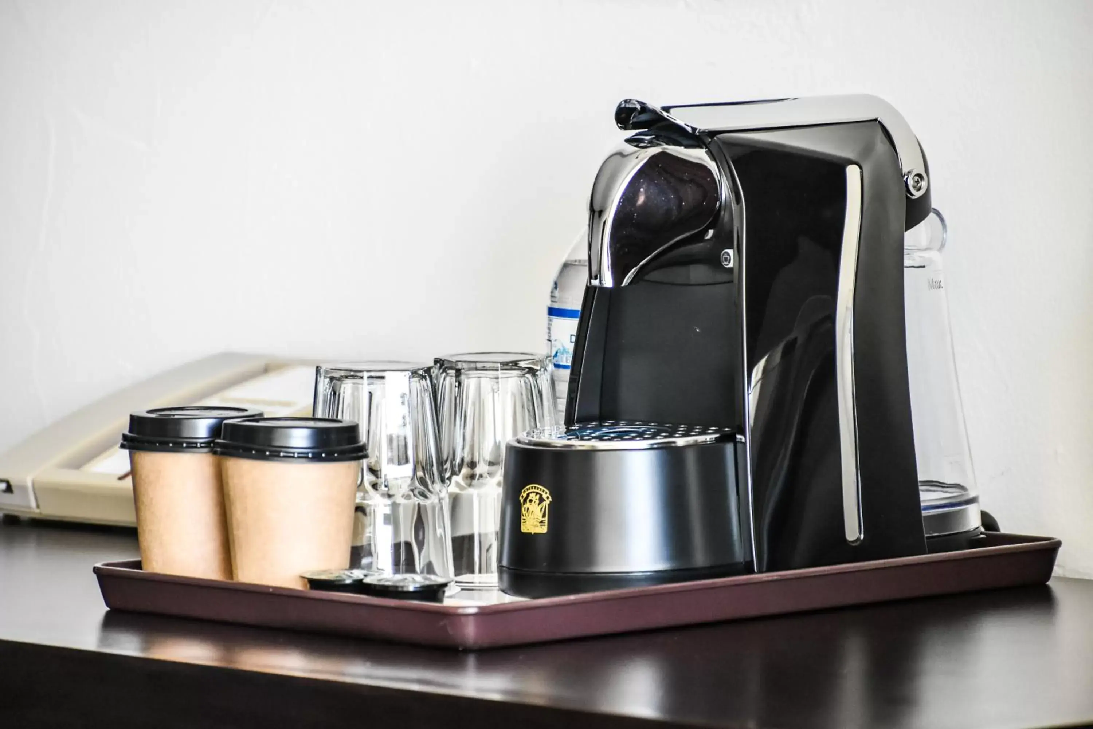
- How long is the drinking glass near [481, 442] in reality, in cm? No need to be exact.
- Approximately 14 cm
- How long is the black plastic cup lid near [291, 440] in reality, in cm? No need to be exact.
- Approximately 8 cm
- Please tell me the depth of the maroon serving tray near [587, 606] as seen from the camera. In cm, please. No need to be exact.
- Approximately 99 cm
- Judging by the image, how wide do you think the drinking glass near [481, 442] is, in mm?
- Approximately 66 mm
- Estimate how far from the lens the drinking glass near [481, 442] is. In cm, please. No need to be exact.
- Approximately 115 cm
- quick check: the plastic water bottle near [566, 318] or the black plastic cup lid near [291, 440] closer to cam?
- The black plastic cup lid
